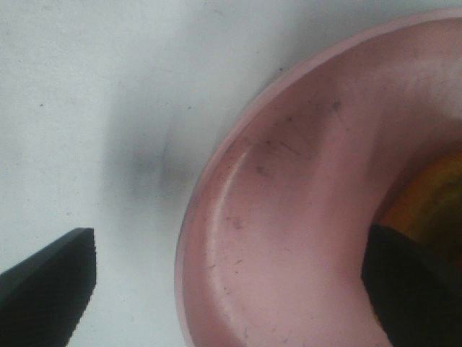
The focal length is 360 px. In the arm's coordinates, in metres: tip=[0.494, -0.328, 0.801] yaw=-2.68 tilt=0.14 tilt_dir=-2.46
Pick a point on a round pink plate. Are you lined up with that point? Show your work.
Round pink plate: pixel (289, 217)
Spot straight below the gripper: (221, 214)
Offset right in the image: about 0.029 m
Offset up in the image: about -0.003 m
Image right, in the arm's axes = (cos(yaw), sin(yaw)) = (cos(-2.68), sin(-2.68)) = (-0.895, -0.445)
Image up, in the arm's axes = (-sin(yaw), cos(yaw)) = (0.445, -0.895)
Move = offset right * image right + offset up * image up = 0.029 * (-0.895, -0.445) + (-0.003) * (0.445, -0.895) = (-0.027, -0.010) m
Goal = tip + move = (0.494, -0.328) + (-0.027, -0.010) = (0.467, -0.338) m
Length of the move = sqrt((-0.027)^2 + (-0.010)^2) = 0.029 m
Lined up (within 0.02 m)? 0.029 >= 0.02, so no
